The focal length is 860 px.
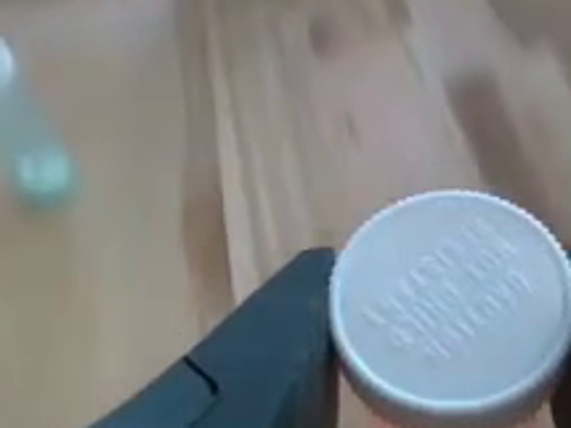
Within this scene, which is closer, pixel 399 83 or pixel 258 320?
pixel 258 320

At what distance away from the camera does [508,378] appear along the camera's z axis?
0.084m

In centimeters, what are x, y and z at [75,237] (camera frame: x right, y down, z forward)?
(-7.5, 0.8, 32.4)

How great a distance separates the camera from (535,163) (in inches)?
11.14

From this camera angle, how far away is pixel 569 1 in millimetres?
336

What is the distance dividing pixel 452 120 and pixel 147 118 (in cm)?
12.9

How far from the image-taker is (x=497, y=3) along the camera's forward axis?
1.141ft

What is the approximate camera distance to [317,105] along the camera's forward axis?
33.6 centimetres

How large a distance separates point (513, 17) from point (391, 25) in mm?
51

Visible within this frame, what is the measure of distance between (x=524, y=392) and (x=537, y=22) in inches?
10.93

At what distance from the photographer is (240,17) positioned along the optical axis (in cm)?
39.4

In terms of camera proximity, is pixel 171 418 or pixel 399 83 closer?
pixel 171 418

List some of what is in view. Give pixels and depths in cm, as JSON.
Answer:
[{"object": "white cap", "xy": [455, 307], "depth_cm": 8.8}]

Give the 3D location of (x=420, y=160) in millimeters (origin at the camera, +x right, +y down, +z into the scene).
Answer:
(48, -19, 300)

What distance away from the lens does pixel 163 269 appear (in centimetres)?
30.0

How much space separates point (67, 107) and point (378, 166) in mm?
152

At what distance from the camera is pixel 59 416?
0.890ft

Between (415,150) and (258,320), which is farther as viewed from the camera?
(415,150)
